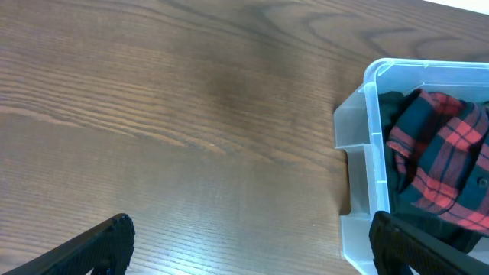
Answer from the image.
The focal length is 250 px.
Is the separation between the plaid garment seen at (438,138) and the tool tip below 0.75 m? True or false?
true
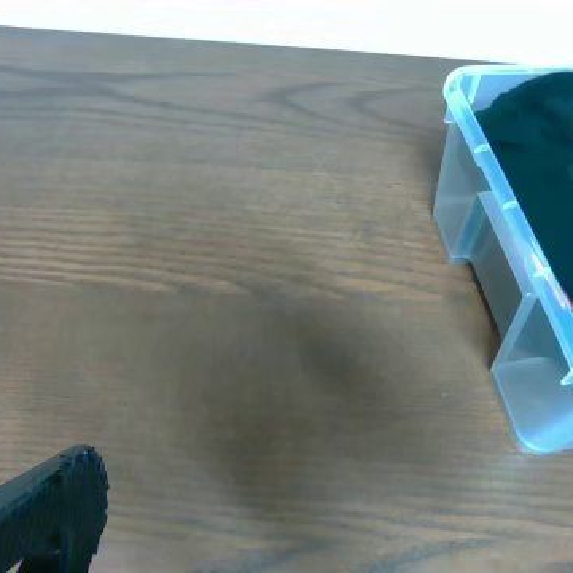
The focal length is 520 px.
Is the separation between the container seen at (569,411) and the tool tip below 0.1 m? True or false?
false
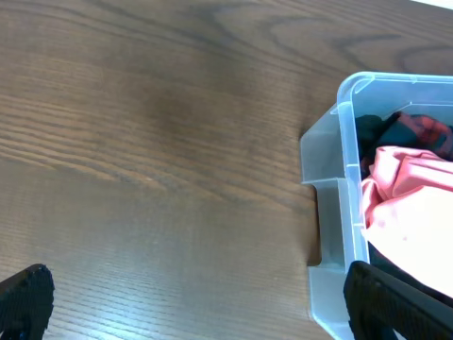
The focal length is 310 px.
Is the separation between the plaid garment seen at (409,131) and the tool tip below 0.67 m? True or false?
true
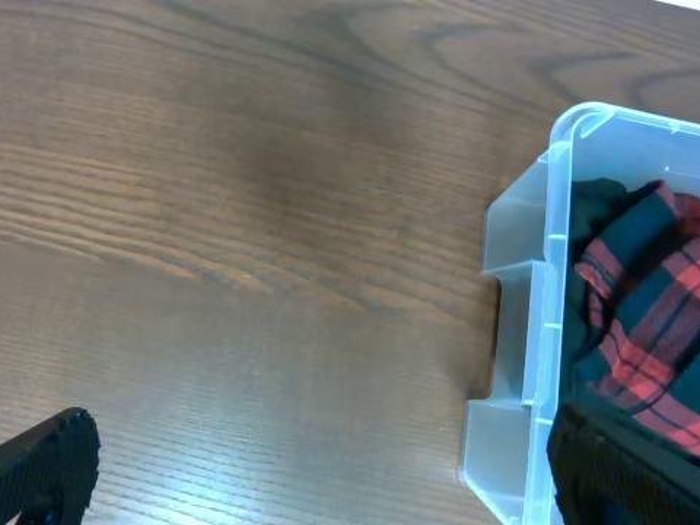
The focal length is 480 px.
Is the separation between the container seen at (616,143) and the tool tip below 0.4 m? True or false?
true
